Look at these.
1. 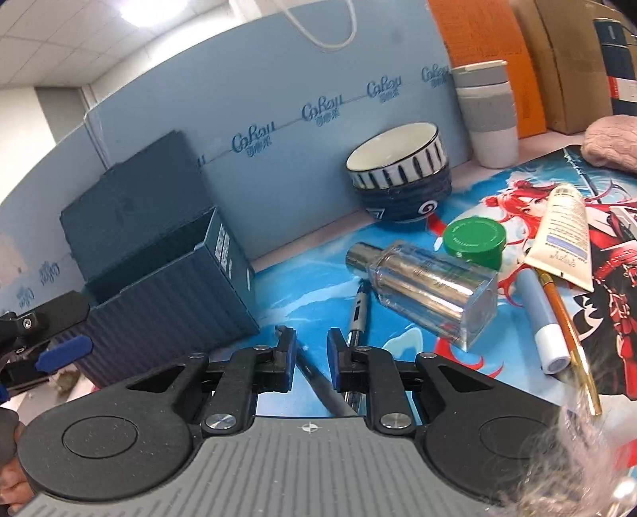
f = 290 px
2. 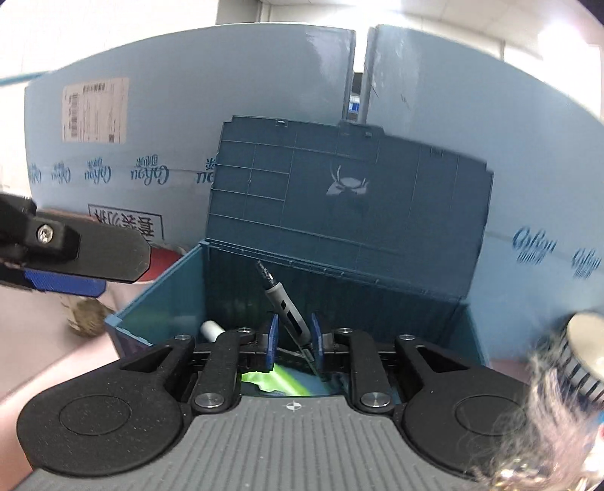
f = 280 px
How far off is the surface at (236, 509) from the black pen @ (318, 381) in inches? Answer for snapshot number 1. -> About 6.4 inches apart.
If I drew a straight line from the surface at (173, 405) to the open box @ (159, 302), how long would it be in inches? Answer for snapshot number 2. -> Just about 5.2 inches.
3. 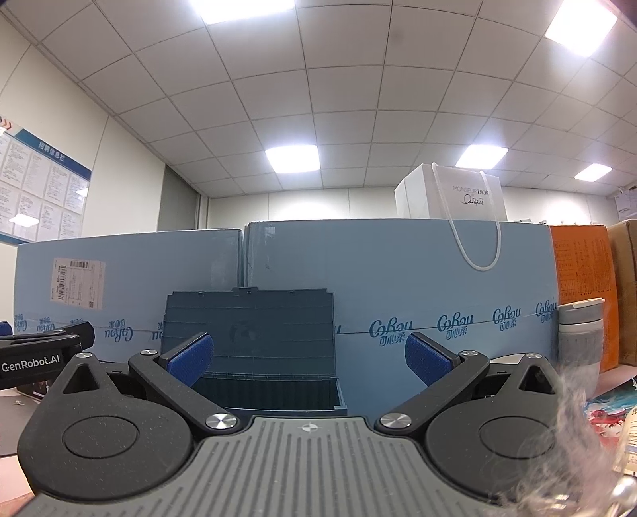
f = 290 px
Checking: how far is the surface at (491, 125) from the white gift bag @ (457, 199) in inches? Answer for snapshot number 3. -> About 119.1 inches.
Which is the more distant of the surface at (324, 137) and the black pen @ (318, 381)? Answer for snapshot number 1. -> the surface at (324, 137)
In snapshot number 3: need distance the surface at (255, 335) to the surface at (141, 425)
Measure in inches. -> About 10.8 inches.
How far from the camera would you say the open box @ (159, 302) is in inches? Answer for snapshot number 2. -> Estimated at 6.7 inches.
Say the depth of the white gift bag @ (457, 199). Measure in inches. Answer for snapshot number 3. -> That's 15.3 inches.
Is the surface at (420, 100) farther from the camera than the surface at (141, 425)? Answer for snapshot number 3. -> yep
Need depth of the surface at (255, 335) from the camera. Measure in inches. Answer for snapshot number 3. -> The depth is 12.7 inches.
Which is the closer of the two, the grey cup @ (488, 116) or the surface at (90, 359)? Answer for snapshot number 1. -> Looks like the surface at (90, 359).
